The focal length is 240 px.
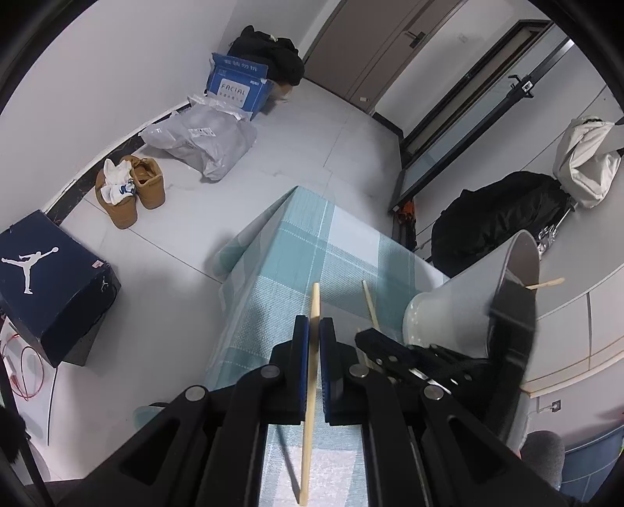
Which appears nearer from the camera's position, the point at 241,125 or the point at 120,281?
the point at 120,281

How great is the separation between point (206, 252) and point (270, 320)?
519 mm

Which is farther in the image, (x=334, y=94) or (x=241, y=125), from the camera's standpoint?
(x=334, y=94)

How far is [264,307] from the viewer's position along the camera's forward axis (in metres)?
0.20

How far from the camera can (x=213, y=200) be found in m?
0.73

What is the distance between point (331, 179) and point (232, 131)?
0.53 meters

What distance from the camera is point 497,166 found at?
2.260 feet

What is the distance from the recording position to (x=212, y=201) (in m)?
0.73

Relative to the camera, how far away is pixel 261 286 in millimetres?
212

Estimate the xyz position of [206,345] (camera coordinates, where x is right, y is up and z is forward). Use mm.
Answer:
(-256, -195, 530)

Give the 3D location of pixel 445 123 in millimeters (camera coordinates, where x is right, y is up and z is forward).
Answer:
(986, 1040, 1330)

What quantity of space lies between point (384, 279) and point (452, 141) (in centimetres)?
123.5

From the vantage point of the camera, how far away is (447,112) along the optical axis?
4.513ft

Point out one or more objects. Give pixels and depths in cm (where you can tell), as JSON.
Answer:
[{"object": "teal checked tablecloth", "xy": [296, 257], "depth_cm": 24.5}, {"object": "white cup", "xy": [468, 304], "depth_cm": 18.7}, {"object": "navy shoe box", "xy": [43, 285]}, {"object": "blue carton", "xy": [238, 86], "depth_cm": 85.2}, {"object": "wooden chopstick", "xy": [310, 374]}, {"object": "grey plastic bag", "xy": [203, 137], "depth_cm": 64.7}]

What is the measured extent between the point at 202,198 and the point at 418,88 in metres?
2.17

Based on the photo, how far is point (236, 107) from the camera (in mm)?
882

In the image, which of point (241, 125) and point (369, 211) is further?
point (369, 211)

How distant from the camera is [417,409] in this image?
0.06 meters
